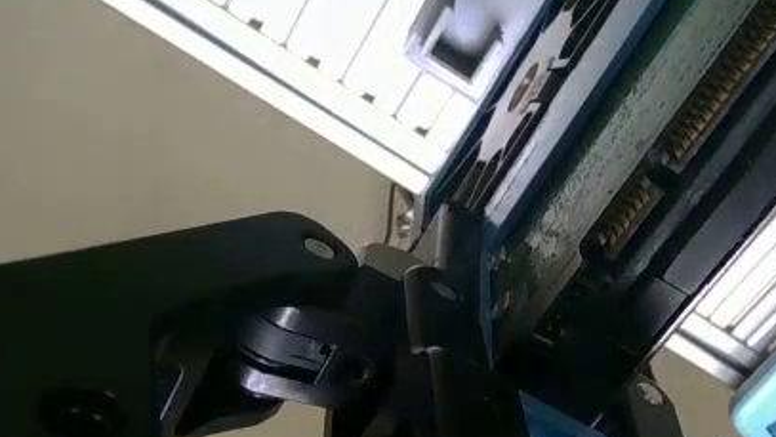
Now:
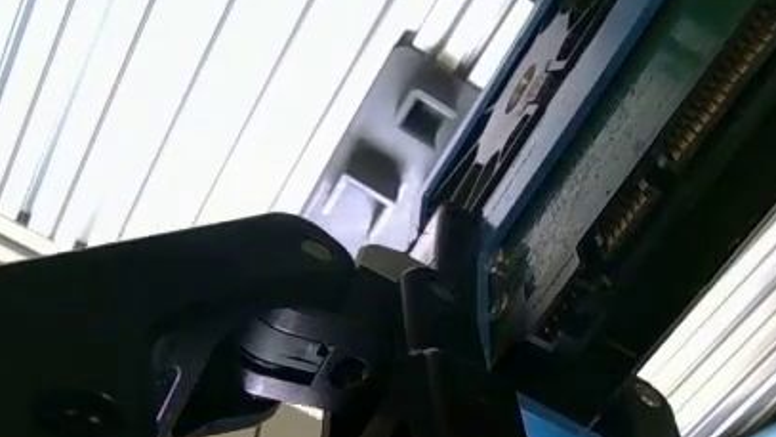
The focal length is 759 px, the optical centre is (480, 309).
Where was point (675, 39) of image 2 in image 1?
moved
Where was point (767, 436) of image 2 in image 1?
out of view
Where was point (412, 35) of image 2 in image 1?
out of view
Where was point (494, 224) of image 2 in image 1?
moved
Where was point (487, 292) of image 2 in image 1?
moved
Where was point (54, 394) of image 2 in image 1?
on the gripper
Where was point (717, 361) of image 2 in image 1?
out of view
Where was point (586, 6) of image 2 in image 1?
moved
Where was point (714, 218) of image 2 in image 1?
moved
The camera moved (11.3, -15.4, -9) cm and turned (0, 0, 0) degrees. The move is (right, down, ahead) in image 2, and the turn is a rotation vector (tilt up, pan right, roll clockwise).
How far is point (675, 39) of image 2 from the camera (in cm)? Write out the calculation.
In image 1: it moved, so can't triangulate
Depth ≈ 12.0 cm
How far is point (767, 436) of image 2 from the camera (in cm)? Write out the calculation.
In image 1: out of view, so can't triangulate
Depth ≈ 59.7 cm
